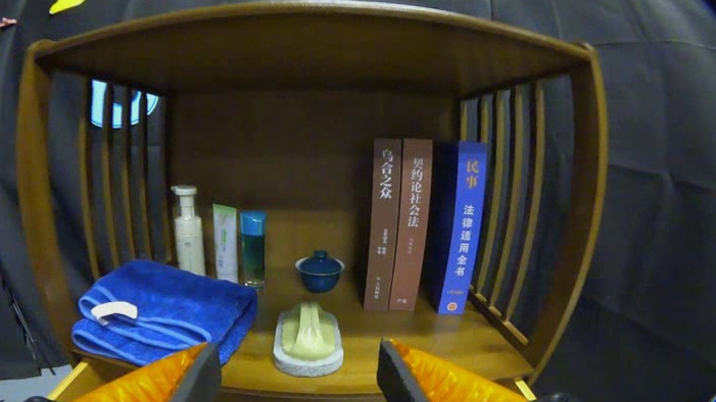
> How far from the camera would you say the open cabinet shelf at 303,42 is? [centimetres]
29.0
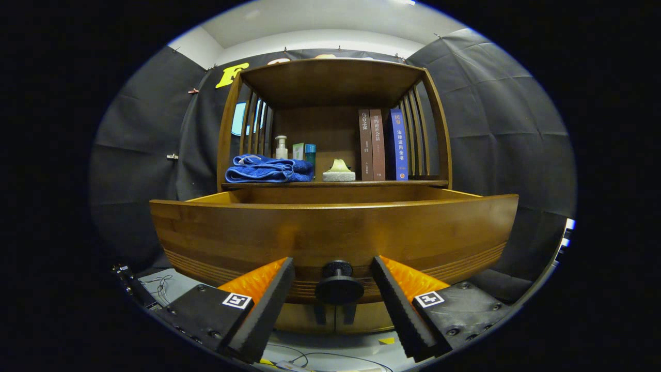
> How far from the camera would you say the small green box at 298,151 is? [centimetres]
57.7
